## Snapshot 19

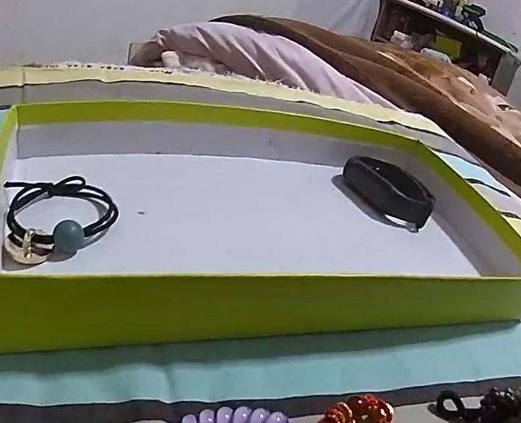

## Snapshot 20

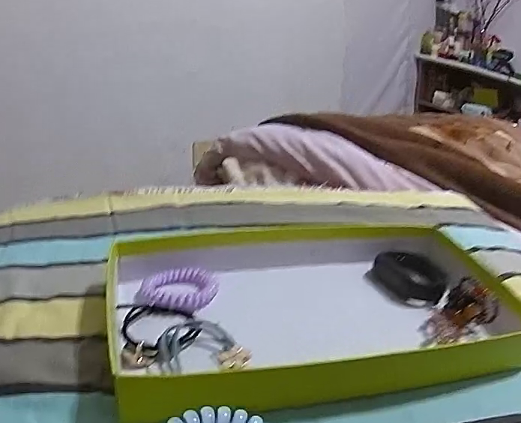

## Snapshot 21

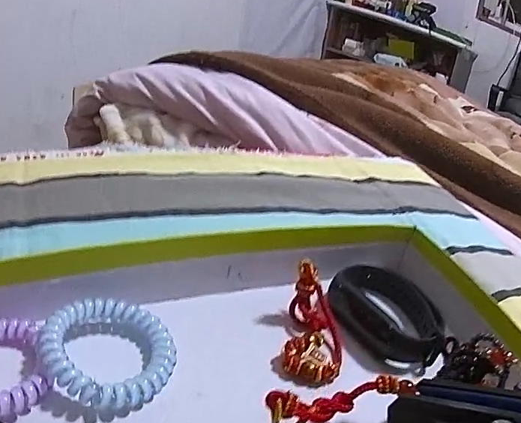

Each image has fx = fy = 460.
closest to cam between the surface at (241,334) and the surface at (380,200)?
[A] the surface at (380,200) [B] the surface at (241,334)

B

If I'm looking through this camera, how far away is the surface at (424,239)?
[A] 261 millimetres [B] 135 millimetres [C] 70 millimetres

A

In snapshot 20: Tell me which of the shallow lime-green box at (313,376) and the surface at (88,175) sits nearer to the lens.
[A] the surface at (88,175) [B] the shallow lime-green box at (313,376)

B

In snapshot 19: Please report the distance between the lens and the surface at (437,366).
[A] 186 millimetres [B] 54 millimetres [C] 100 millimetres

A

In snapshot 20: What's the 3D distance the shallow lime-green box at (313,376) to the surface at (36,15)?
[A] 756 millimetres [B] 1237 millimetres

B

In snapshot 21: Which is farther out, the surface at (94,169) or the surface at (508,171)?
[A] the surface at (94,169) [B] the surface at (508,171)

B

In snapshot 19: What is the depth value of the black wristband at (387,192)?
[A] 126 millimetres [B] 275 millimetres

B

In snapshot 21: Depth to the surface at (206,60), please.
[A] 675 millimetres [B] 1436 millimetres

A

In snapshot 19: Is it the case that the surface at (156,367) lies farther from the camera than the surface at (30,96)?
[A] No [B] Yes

A

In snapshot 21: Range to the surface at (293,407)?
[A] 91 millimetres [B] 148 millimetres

B

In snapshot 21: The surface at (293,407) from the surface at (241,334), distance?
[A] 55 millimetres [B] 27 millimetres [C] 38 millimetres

A

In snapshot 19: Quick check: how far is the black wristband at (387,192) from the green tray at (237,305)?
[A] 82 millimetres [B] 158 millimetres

B

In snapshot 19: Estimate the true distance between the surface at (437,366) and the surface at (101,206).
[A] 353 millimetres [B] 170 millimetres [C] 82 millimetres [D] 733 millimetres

B

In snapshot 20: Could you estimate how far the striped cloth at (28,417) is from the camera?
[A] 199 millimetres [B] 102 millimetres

A

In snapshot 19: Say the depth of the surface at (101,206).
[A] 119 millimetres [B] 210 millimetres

B

